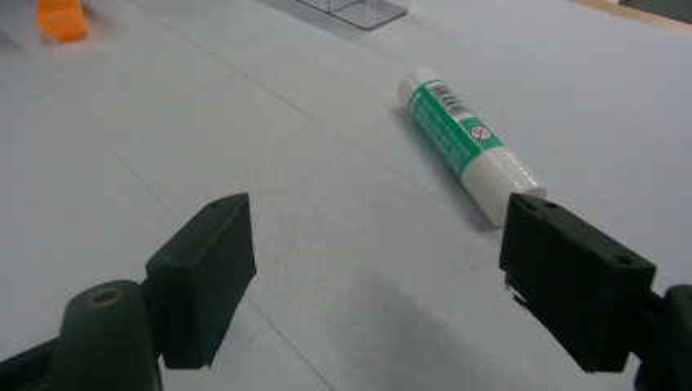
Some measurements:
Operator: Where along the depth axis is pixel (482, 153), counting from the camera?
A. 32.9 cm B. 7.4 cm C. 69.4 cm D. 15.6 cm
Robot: D.
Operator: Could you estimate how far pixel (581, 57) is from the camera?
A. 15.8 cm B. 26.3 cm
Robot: B.
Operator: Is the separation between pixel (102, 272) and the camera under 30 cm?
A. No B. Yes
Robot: B.
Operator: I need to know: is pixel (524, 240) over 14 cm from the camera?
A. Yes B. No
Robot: B.
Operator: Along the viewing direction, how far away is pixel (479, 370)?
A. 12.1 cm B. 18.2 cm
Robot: A.
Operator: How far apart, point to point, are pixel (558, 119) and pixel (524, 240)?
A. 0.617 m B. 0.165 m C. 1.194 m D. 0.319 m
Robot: B.
